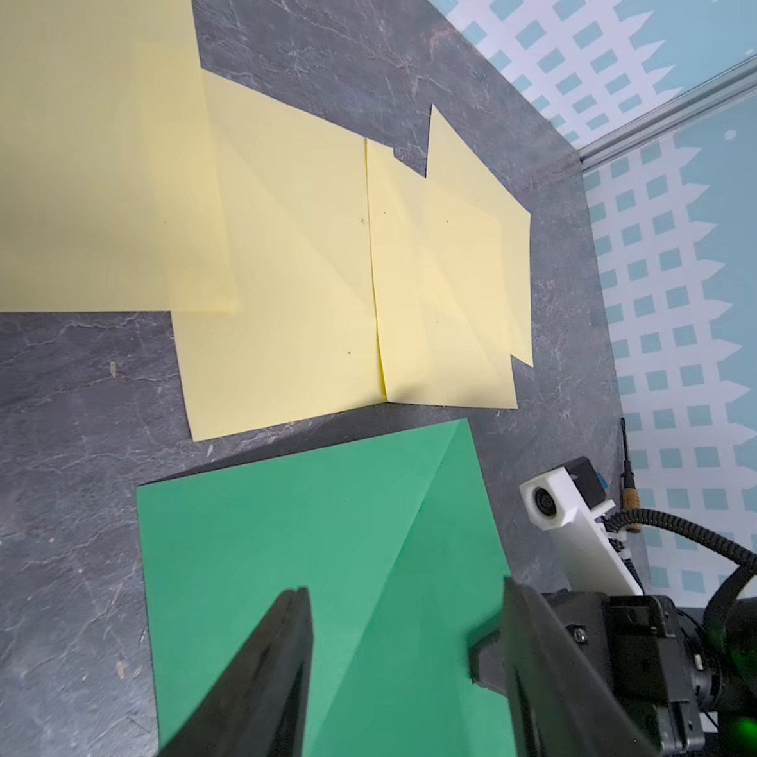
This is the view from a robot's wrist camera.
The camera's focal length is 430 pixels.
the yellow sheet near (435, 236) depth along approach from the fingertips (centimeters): 32.4
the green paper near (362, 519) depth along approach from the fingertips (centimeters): 12.1
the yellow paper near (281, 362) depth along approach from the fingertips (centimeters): 15.8
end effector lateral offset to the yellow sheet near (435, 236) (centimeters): 3.1 to the right
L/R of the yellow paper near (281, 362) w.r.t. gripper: left
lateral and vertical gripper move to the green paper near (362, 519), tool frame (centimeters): 2.1 to the left, 9.2 down
